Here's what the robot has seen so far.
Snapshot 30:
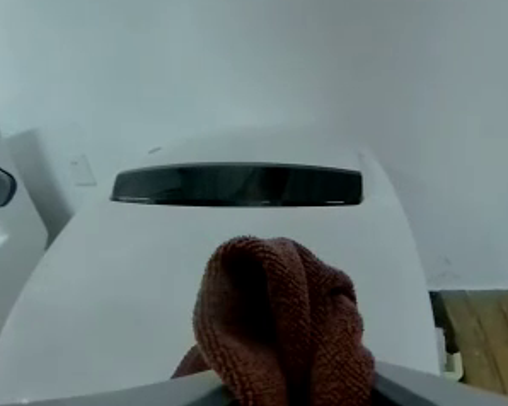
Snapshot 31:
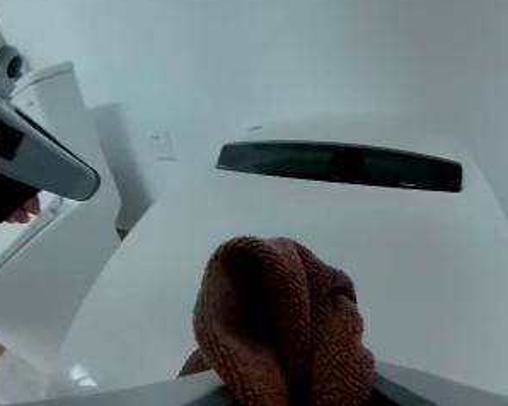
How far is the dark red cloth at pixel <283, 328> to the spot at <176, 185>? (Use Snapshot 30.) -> 244 millimetres
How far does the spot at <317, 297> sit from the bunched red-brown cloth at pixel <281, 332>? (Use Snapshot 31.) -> 17 millimetres
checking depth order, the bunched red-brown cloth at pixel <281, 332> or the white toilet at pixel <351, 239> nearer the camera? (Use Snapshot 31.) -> the bunched red-brown cloth
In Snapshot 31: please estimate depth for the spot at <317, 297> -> 82 millimetres
